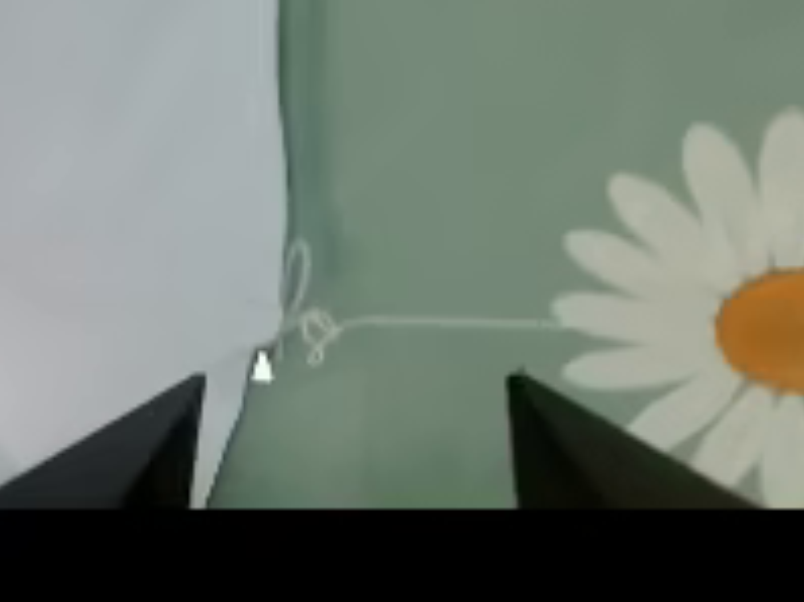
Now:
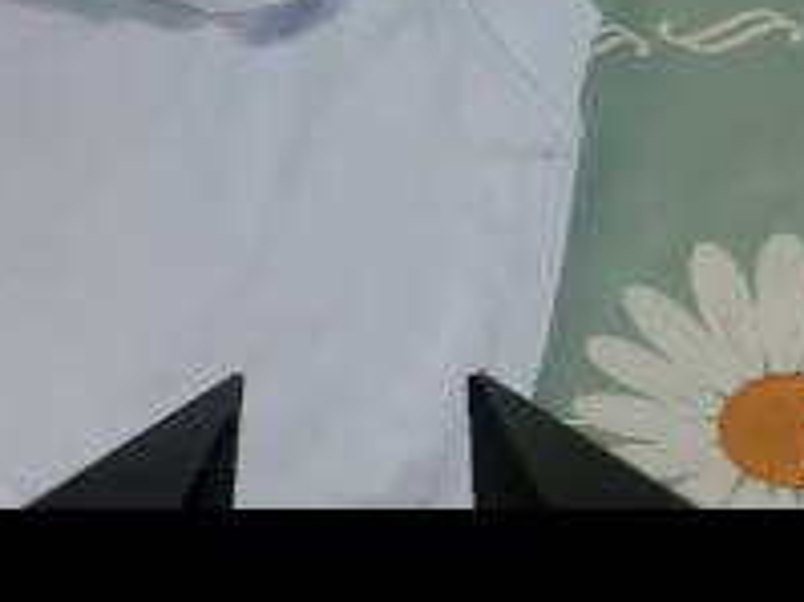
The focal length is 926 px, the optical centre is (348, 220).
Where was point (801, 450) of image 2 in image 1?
out of view
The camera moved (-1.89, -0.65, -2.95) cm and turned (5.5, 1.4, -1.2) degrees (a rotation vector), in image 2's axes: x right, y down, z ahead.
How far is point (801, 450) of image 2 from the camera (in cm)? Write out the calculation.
Match in image 1: out of view, so can't triangulate
Estimated depth ≈ 27.6 cm
